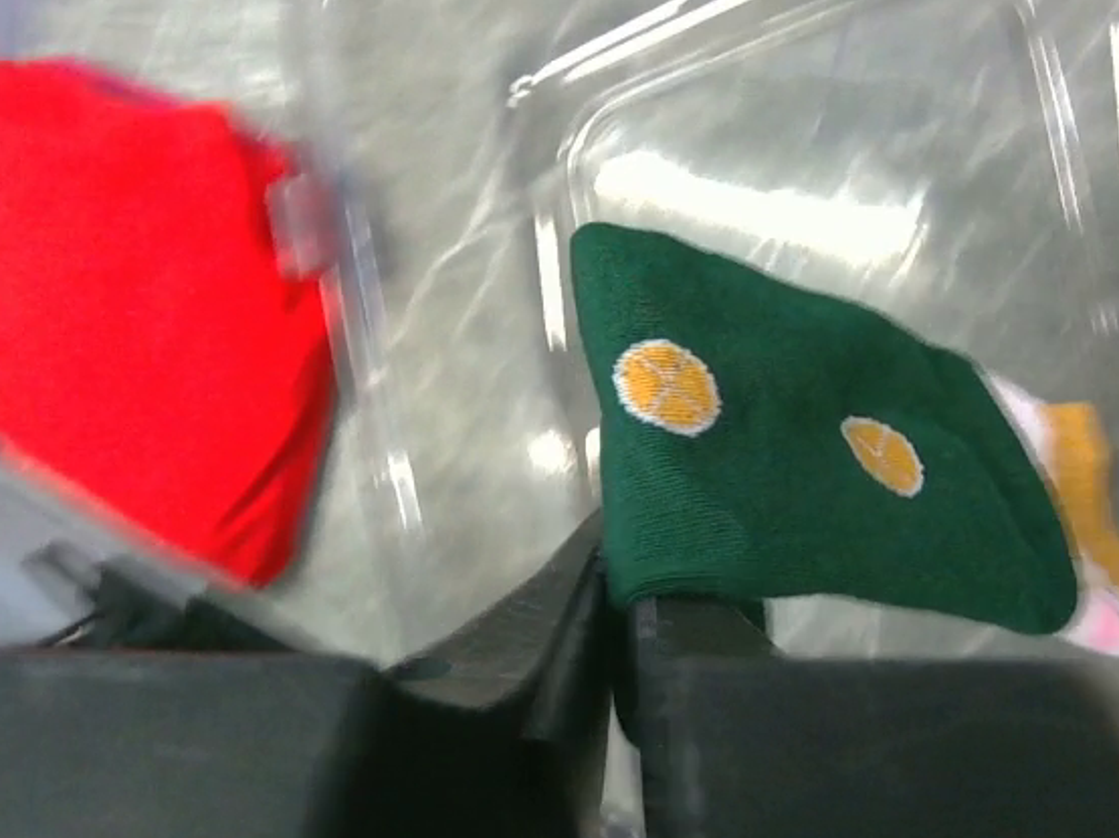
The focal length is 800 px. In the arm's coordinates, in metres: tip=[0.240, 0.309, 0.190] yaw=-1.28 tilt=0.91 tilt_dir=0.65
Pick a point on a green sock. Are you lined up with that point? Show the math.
Green sock: at (802, 473)
Going straight down, the gripper lands at: (837, 455)
Gap right in the image: about 0.035 m, ignoring height (the point only appears left of the landing spot because of the viewpoint)
Gap up in the image: about 0.012 m, ignoring height (the point only appears below the landing spot because of the viewpoint)
Image right, in the arm's axes = (cos(yaw), sin(yaw)) = (cos(-1.28), sin(-1.28)) = (0.287, -0.958)
Image up, in the arm's axes = (-sin(yaw), cos(yaw)) = (0.958, 0.287)
Move = gap right * image right + gap up * image up = 0.035 * (0.287, -0.958) + 0.012 * (0.958, 0.287) = (0.022, -0.030) m
Target = tip + move = (0.240, 0.309) + (0.022, -0.030) = (0.262, 0.279) m
Distance to move = sqrt(0.022^2 + (-0.030)^2) = 0.037 m
Lined up (within 0.02 m)? 0.037 >= 0.02, so no
